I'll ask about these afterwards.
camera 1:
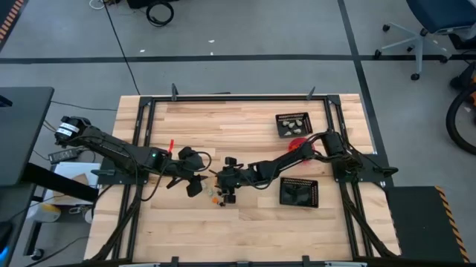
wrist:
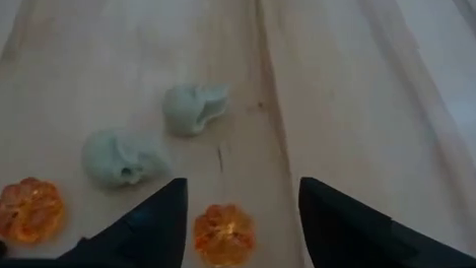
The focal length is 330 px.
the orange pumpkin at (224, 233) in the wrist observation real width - 2.2 centimeters
